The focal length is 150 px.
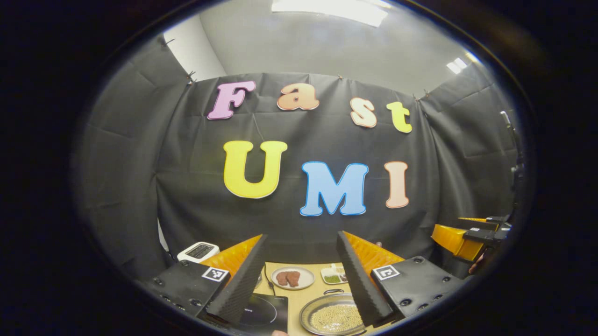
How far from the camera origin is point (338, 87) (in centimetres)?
82.7

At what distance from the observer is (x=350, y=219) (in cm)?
75.3

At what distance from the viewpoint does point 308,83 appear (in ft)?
2.780

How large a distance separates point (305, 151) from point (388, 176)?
1.712 ft

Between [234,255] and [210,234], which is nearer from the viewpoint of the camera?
[234,255]

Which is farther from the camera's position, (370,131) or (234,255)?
(370,131)

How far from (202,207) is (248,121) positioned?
0.643 m

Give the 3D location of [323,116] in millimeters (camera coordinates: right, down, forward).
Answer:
(135, -357, 799)

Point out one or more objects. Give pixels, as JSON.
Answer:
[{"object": "black induction cooktop", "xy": [266, 312]}]

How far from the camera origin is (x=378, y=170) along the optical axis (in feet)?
2.544

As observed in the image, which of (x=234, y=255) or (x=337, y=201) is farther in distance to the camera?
(x=337, y=201)

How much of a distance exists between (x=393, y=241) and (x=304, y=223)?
637 millimetres

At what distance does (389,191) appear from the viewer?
76.5 cm

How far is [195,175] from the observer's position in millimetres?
742

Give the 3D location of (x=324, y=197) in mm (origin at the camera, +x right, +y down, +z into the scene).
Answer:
(132, 155, 760)

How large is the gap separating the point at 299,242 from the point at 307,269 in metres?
0.190

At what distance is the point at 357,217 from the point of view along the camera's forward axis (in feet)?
2.475

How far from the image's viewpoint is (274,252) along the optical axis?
738 mm
